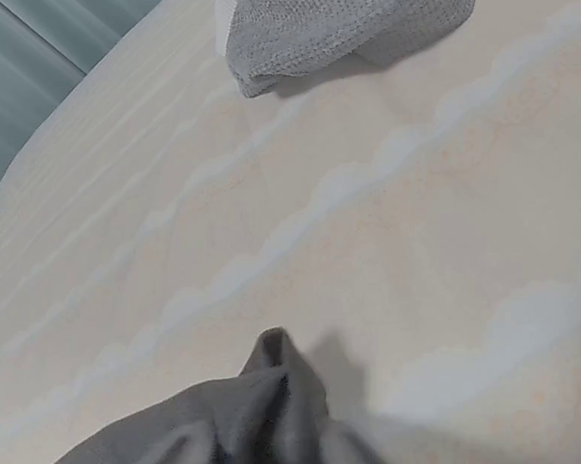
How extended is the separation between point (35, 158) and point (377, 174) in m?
0.856

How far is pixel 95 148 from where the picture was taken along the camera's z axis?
0.414 m

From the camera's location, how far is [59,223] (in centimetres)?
35.4

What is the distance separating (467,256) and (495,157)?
0.116ft

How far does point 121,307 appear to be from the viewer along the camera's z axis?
0.194 meters

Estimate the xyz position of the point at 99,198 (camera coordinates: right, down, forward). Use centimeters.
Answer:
(-16.2, -2.8, 30.8)

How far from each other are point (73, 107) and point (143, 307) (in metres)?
0.781

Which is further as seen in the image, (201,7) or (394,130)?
(201,7)

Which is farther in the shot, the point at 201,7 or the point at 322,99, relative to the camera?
the point at 201,7

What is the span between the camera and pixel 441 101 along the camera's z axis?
140mm

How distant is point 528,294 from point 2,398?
32.9cm

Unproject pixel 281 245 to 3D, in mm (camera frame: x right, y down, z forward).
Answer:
(-3, 5, 149)

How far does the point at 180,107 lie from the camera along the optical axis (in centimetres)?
30.3

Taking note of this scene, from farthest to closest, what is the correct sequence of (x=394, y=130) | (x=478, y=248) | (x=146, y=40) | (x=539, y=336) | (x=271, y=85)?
(x=146, y=40) → (x=271, y=85) → (x=394, y=130) → (x=478, y=248) → (x=539, y=336)

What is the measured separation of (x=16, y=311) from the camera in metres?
0.305

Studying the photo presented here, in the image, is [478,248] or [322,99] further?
[322,99]

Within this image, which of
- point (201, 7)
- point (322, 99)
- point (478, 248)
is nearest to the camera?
point (478, 248)

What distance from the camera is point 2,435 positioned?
0.206 meters

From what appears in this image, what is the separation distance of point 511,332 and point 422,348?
0.075 feet

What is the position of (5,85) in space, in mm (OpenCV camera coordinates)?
(-1101, -571, 1224)

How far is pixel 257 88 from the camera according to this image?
21.2cm

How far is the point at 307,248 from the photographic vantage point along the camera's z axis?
0.141 meters

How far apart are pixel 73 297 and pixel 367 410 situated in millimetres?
221
